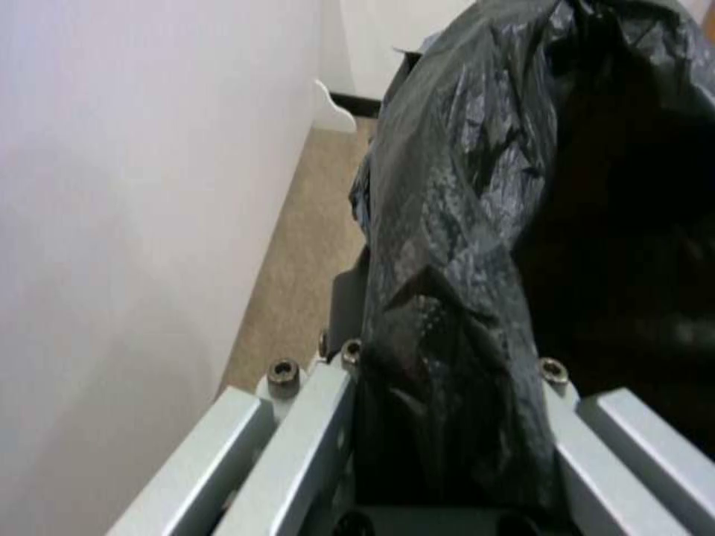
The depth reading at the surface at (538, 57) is 121 millimetres.
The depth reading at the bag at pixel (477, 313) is 80 millimetres.
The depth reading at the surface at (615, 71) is 151 millimetres.
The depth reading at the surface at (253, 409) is 89 millimetres.
